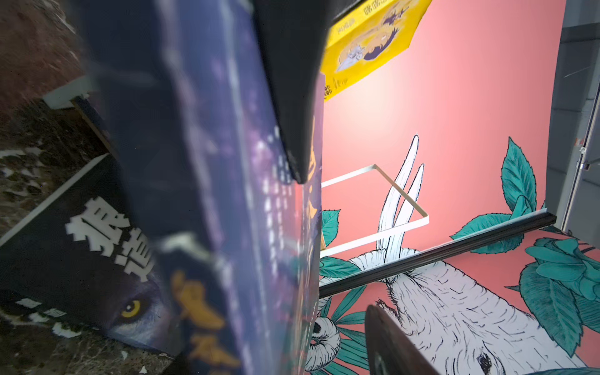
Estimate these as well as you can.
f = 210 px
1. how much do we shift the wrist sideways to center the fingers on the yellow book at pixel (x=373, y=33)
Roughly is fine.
right by 4 in
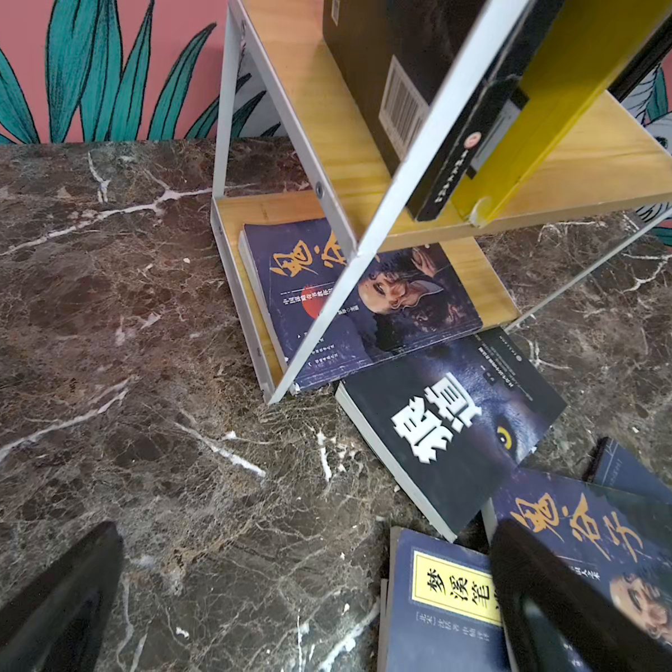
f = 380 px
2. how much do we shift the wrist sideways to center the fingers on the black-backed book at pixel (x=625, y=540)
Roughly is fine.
right by 11 in
